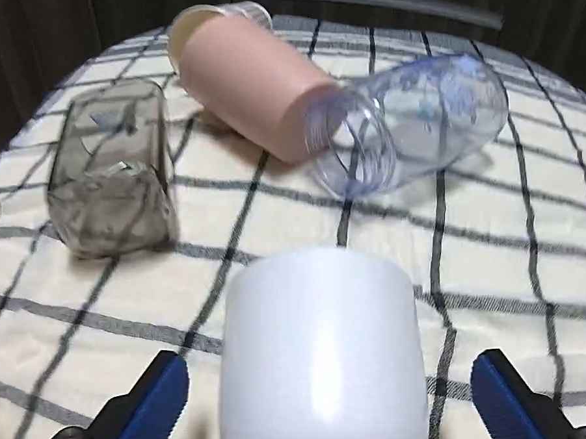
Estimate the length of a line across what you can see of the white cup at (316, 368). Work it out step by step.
Real span ≈ 5.9 cm
Endpoints: (221, 368), (423, 368)
Span in pixels = 423 − 221 = 202 px
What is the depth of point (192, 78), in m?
0.24
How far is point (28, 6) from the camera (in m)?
0.54
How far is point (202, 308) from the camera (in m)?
0.18
